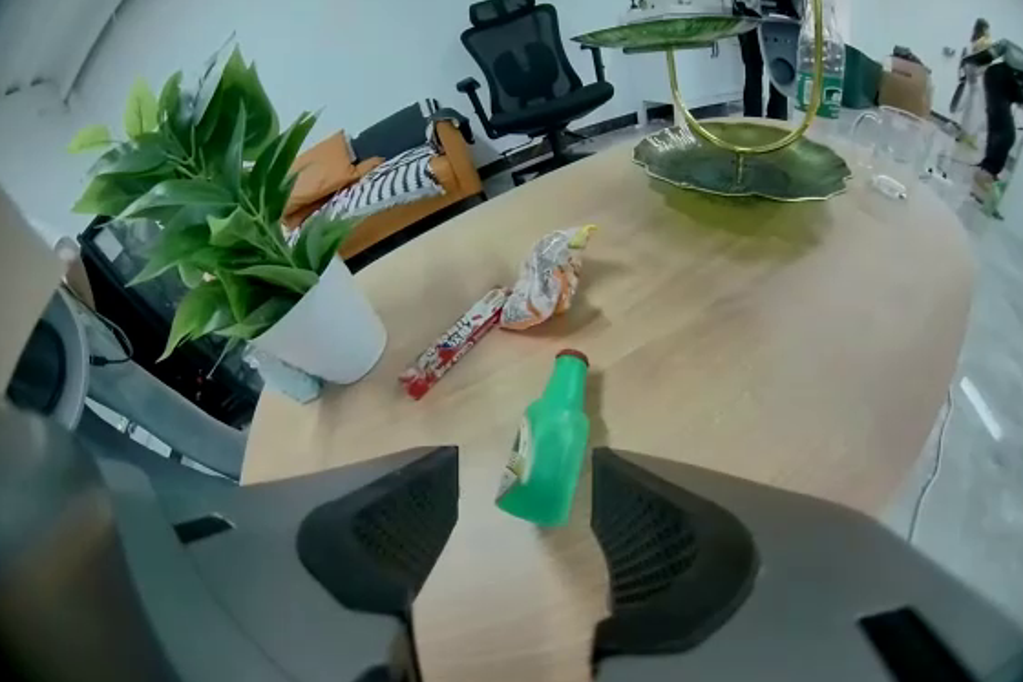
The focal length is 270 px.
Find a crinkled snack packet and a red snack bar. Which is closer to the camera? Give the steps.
Crinkled snack packet: pixel (543, 275), depth ≈ 19.3 cm
Red snack bar: pixel (457, 342), depth ≈ 21.4 cm
Comparison: 19.3 < 21.4
Closer: crinkled snack packet
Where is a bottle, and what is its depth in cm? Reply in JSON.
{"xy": [548, 439], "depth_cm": 12.2}
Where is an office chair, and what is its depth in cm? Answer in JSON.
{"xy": [534, 70], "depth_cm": 115.6}
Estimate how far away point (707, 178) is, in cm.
26.0
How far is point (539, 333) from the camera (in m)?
0.21
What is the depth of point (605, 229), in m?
0.27
